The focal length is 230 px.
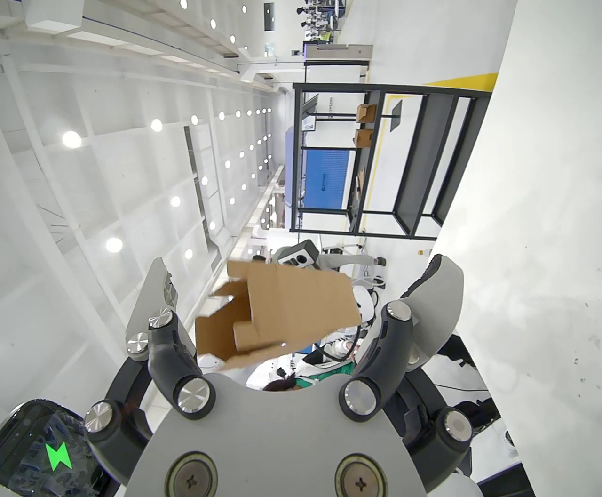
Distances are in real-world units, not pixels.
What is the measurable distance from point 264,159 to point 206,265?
3.449 meters

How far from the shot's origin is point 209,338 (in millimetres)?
226

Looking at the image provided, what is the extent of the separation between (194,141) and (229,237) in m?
2.183

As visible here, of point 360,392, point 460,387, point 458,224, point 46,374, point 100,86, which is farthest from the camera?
point 100,86

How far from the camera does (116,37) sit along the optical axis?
8.617ft

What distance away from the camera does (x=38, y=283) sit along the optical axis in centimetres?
233.0

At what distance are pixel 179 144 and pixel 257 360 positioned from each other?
15.353ft

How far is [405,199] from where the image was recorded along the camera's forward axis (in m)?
1.382

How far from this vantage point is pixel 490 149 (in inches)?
14.40

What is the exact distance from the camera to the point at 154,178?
3.660 metres

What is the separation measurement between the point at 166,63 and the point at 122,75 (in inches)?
34.56

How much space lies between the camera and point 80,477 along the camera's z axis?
0.359m

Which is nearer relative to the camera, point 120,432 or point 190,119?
point 120,432

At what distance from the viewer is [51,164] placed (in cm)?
248.6

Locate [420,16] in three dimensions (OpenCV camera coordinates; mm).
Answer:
(1357, -2245, 1933)

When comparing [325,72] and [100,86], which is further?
[325,72]

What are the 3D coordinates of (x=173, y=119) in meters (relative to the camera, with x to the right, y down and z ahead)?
(-1.933, -2.219, 3.921)

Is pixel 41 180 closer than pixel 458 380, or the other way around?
pixel 458 380

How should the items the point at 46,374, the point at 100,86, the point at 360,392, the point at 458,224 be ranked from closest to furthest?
the point at 360,392 < the point at 458,224 < the point at 46,374 < the point at 100,86

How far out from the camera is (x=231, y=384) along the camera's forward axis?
6.4cm

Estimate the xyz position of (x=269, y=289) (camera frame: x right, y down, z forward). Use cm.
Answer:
(-1.6, 4.6, 23.2)

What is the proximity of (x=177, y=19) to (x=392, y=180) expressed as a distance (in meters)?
4.147

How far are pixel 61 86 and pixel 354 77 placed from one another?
439.5 cm
